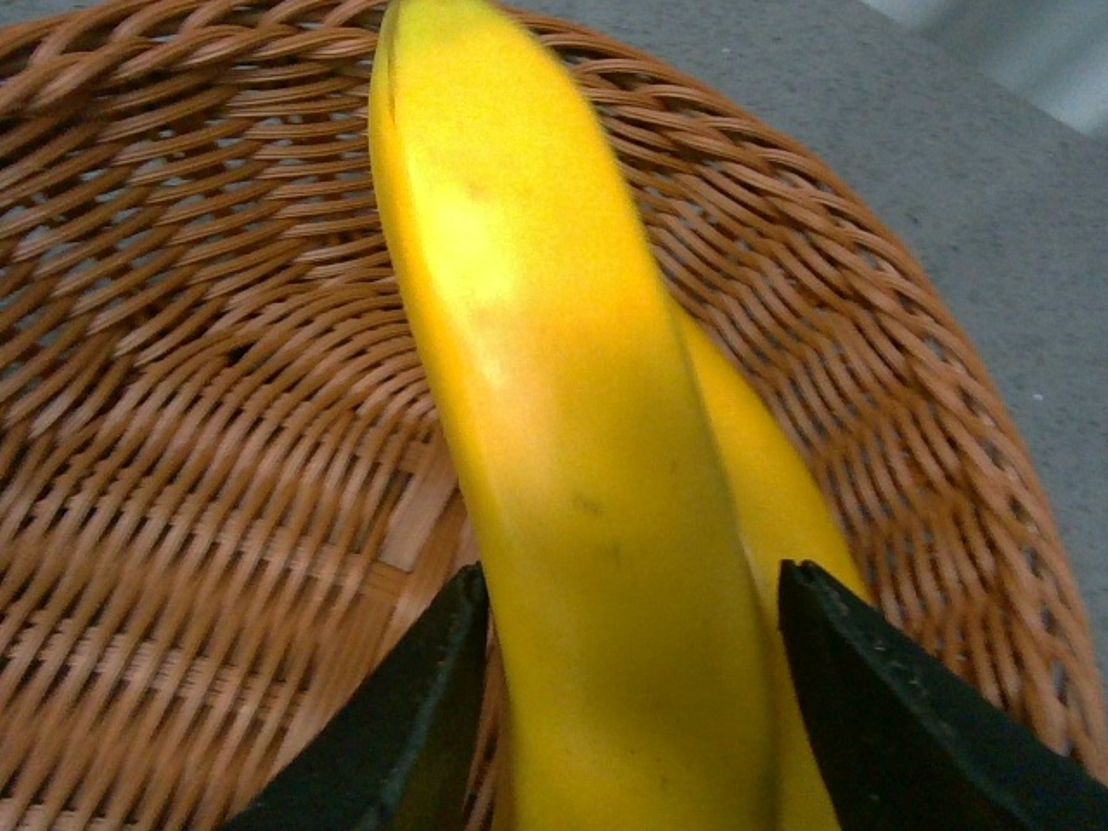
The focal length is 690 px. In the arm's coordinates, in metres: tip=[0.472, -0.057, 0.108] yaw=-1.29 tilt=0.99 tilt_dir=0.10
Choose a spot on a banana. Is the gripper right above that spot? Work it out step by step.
Banana: pixel (570, 433)
Going straight down, the gripper lands at: (608, 578)
Gap right in the image ≈ -0.013 m
Gap up in the image ≈ 0.012 m
Image right, in the arm's axes = (cos(yaw), sin(yaw)) = (cos(-1.29), sin(-1.29)) = (0.277, -0.961)
Image up, in the arm's axes = (-sin(yaw), cos(yaw)) = (0.961, 0.277)
Move = gap right * image right + gap up * image up = -0.013 * (0.277, -0.961) + 0.012 * (0.961, 0.277) = (0.008, 0.016) m
Goal = tip + move = (0.472, -0.057) + (0.008, 0.016) = (0.480, -0.041) m
Length of the move = sqrt(0.008^2 + 0.016^2) = 0.018 m
Lined up (within 0.02 m)? 0.018 < 0.02, so yes
